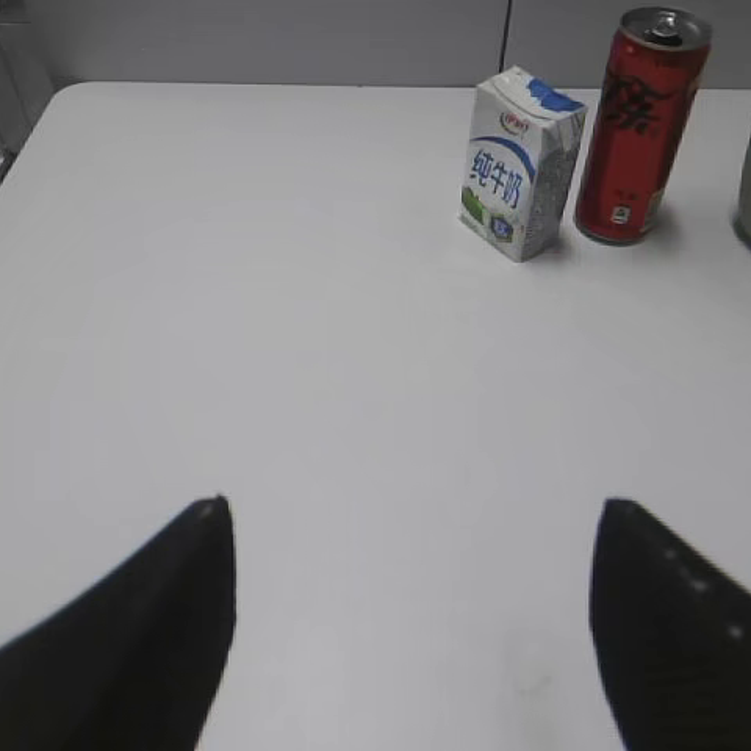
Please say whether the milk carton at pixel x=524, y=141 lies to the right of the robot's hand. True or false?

true

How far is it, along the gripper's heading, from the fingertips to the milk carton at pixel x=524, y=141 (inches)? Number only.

14.3

